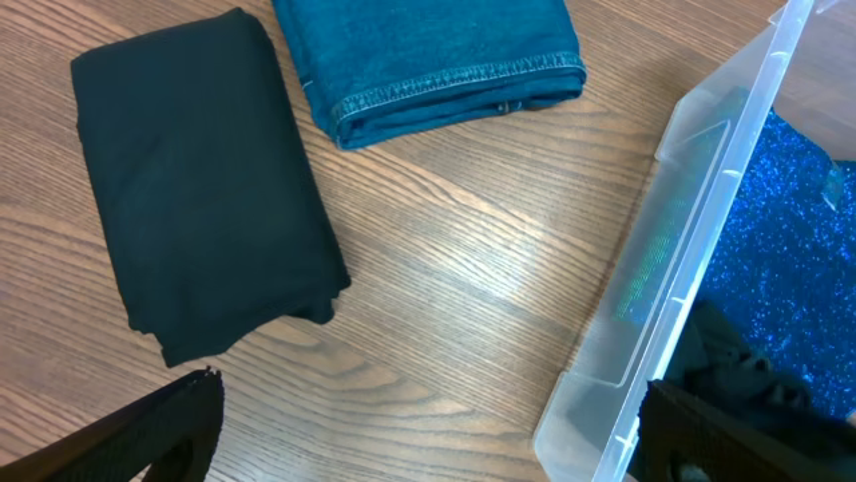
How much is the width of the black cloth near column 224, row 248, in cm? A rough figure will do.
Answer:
about 15 cm
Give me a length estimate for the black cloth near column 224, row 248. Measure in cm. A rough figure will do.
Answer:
about 23 cm
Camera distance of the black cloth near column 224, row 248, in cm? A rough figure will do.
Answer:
about 30 cm
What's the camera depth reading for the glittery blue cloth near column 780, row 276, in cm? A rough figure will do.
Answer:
about 34 cm
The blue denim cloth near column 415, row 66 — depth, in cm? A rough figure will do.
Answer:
about 31 cm
